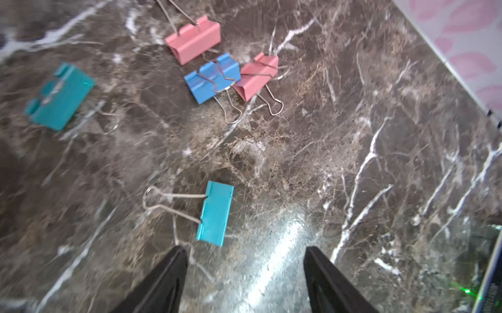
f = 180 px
Suppose an object were set at the exact midpoint of the blue clip at (49, 110) and the pink clip at (197, 38). Would it show up left of the blue clip at (49, 110) in the image?
A) yes
B) no
Answer: B
Does a push to the right in the image carry the pink clip at (197, 38) toward or away from the blue clip at (49, 110)?
A) away from
B) toward
Answer: A
